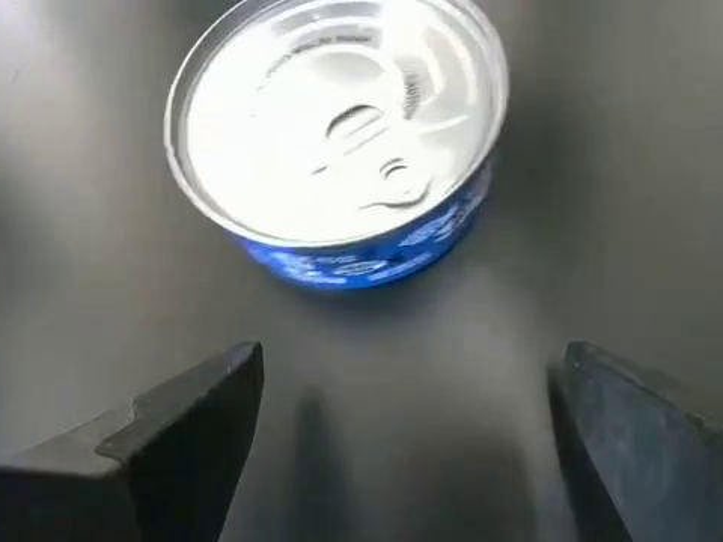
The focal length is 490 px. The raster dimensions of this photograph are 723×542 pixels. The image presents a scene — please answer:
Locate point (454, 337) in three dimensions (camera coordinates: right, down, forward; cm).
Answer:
(2.4, 1.7, 12.5)

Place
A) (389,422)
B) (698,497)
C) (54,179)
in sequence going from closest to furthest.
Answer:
1. (698,497)
2. (389,422)
3. (54,179)

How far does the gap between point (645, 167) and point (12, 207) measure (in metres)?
0.198

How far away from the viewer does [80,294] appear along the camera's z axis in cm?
14.8

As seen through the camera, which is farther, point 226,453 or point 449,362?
point 449,362

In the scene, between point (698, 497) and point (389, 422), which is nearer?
point (698, 497)

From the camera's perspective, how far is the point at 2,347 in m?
0.145

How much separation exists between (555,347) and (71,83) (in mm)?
188

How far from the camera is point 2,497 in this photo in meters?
0.040

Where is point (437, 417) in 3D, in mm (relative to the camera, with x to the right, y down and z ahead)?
(19, 36, 119)

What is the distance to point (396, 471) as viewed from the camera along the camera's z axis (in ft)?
0.381

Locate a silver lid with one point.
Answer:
(336, 136)

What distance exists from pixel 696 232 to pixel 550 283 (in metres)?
0.041

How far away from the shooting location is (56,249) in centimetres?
15.5

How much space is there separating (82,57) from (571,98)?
0.175 metres

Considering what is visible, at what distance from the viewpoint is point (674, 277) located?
122mm

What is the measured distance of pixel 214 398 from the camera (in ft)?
0.263

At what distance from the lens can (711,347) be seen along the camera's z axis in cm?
11.5
